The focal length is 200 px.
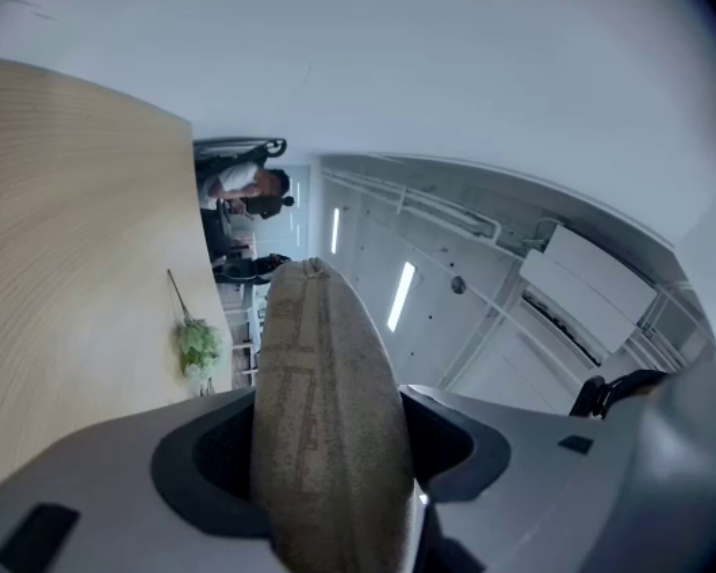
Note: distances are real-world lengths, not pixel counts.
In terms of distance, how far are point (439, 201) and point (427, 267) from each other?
4.877 feet

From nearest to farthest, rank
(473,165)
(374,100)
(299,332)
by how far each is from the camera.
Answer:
1. (299,332)
2. (374,100)
3. (473,165)

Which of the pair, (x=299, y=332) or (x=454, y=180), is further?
(x=454, y=180)

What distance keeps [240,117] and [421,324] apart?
376.1 cm

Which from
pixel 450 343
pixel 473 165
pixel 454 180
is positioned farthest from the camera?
pixel 450 343

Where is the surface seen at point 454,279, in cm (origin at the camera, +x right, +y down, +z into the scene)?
(103.8, -7.2, 213.6)

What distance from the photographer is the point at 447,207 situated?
78.22 inches

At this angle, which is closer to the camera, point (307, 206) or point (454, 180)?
point (454, 180)

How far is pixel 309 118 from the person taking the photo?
23.67 inches

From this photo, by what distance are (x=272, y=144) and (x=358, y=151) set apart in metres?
1.06

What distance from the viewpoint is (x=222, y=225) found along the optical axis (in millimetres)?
1262

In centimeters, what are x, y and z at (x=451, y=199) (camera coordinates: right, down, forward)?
(131.5, -119.4, 263.7)

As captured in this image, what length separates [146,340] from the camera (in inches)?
9.43

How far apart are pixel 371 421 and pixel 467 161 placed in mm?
1511

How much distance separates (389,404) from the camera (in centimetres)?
7.7

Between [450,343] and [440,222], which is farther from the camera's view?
[450,343]

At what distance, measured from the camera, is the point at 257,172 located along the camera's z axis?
132.6cm

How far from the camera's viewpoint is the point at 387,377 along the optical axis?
0.282 feet

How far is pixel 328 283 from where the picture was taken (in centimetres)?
10.7

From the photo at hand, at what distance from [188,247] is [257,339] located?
8.563 feet

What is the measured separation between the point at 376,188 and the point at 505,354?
117.43 inches

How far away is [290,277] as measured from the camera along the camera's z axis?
0.11 meters

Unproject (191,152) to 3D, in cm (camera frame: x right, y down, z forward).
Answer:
(-52.9, -44.3, 46.4)
